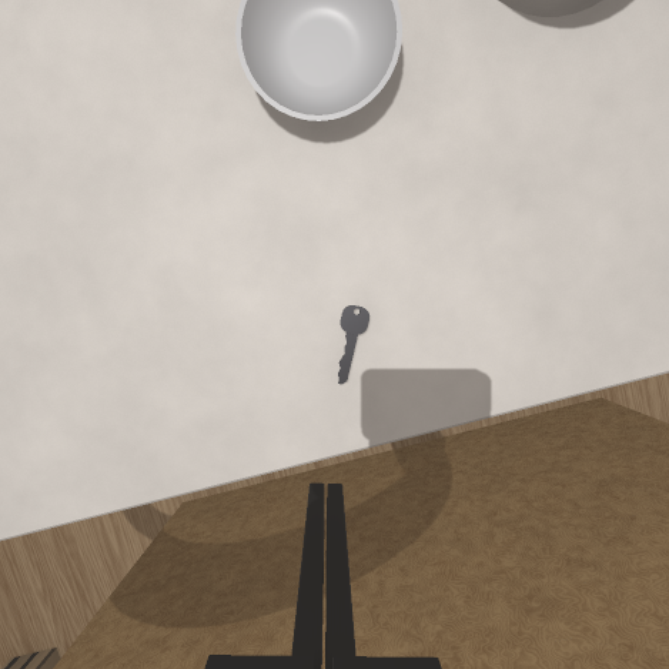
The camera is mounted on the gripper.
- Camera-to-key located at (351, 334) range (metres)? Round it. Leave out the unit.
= 0.29
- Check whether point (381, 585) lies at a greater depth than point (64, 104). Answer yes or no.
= yes
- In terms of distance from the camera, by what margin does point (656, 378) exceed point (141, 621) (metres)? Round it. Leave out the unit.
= 0.39
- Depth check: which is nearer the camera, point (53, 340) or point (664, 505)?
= point (53, 340)
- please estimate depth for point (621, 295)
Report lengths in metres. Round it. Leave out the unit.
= 0.29
